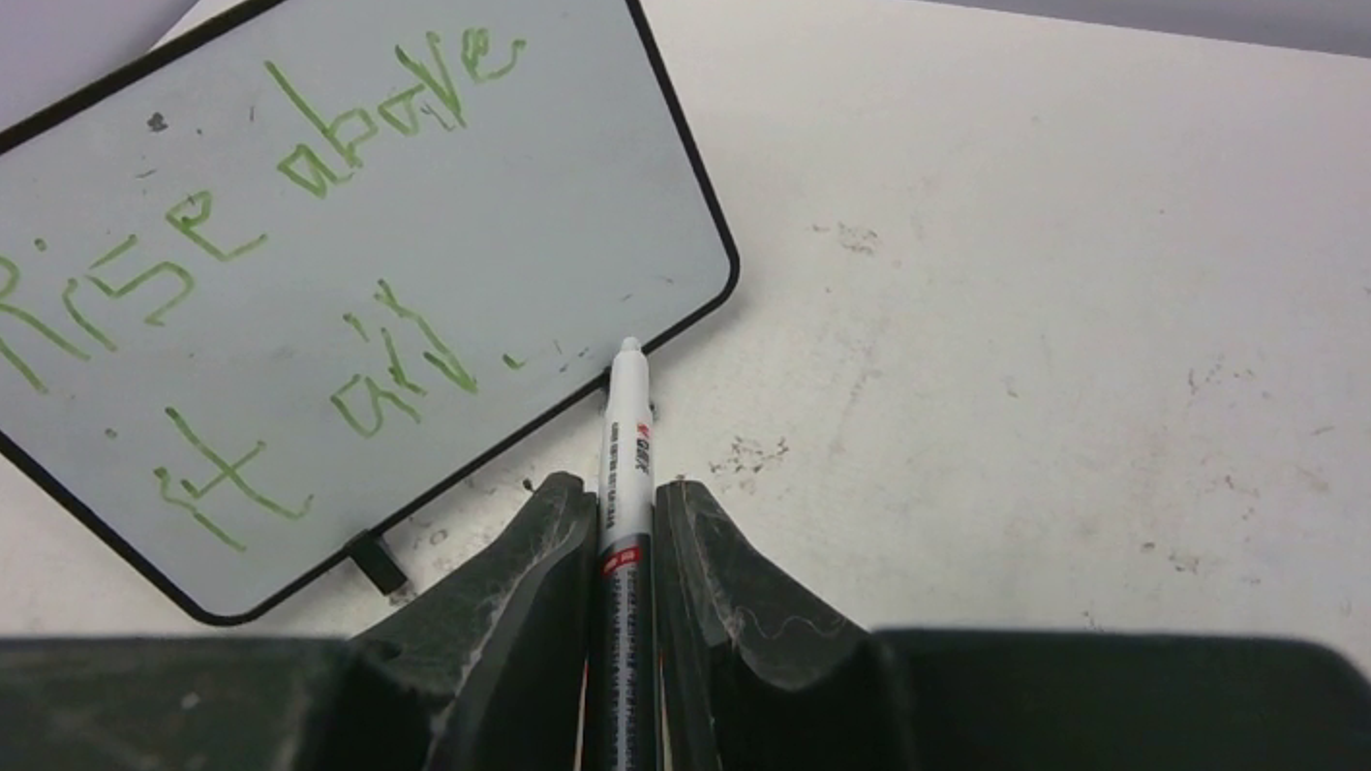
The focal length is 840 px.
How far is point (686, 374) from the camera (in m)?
0.43
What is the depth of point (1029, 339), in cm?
40.4
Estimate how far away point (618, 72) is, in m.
0.35
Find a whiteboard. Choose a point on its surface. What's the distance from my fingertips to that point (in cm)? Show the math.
Where the fingertips would meet: pixel (623, 491), depth ≈ 14.9 cm
Whiteboard: pixel (262, 283), depth ≈ 32.2 cm
Ahead = object depth - fingertip depth = 32.2 - 14.9 = 17.3 cm
Right of the fingertips ≈ -14.2 cm
Down from the fingertips ≈ -5.8 cm
Straight-line distance = √(ahead² + right² + down²) = √(17.3² + (-14.2)² + (-5.8)²) = 23.1 cm
